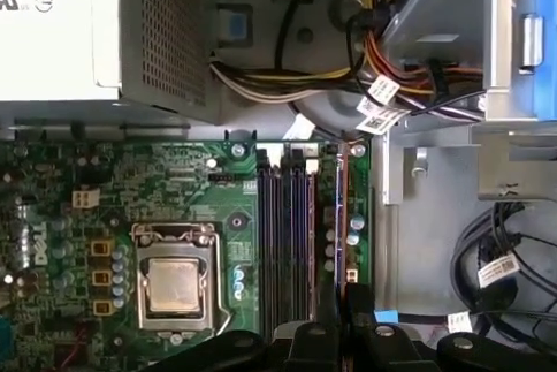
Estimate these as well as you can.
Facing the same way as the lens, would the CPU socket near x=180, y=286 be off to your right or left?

Left

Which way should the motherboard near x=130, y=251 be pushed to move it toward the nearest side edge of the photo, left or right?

Left

